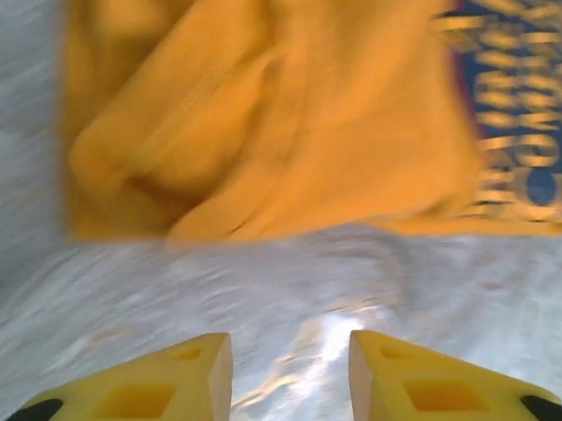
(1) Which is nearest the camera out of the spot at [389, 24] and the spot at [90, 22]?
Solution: The spot at [90, 22]
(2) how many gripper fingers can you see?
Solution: two
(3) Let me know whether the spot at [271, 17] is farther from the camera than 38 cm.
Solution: Nope
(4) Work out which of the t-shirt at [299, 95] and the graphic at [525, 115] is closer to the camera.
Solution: The t-shirt
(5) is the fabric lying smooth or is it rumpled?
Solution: rumpled, with some folds
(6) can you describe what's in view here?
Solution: a piece of orange fabric with a dark blue print on its right side lies across the top of the view, on a grey, marbled-looking surface. two yellow gripper fingers poke in from the bottom, and there's a bright shiny patch on the surface between them. the image is a bit blurry.
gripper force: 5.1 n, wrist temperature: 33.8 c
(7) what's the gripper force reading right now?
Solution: 5.1 n
